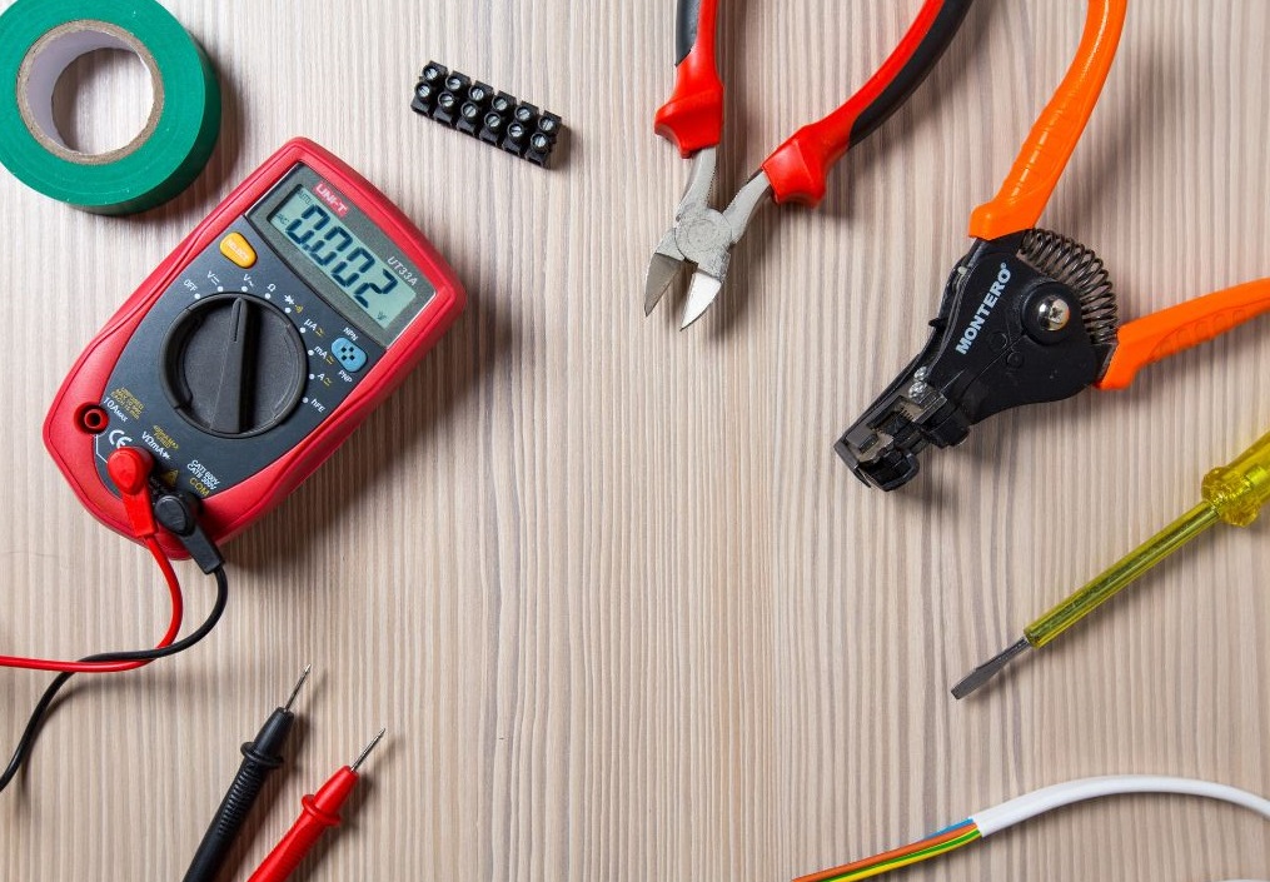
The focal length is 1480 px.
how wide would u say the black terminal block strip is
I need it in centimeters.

1.7

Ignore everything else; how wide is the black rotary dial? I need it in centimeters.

4.7

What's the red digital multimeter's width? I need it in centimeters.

8.2

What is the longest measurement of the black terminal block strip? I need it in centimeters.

5.1

